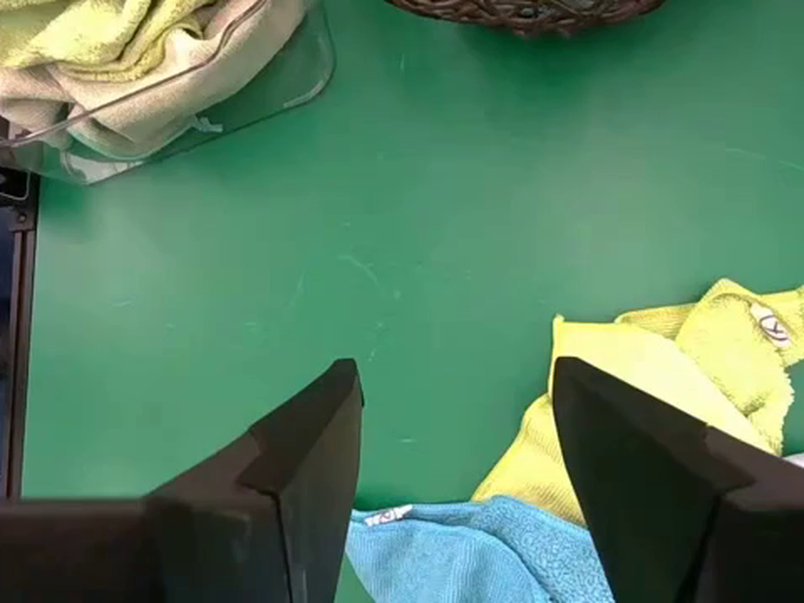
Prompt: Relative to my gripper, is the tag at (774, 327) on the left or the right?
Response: Right

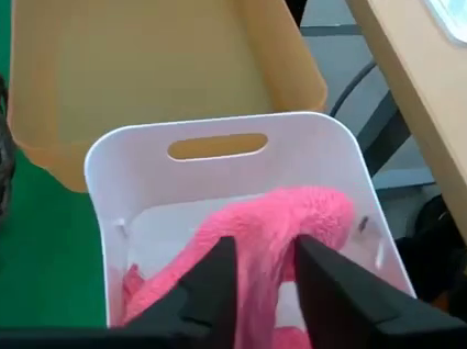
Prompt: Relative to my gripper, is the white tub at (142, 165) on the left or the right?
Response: Left

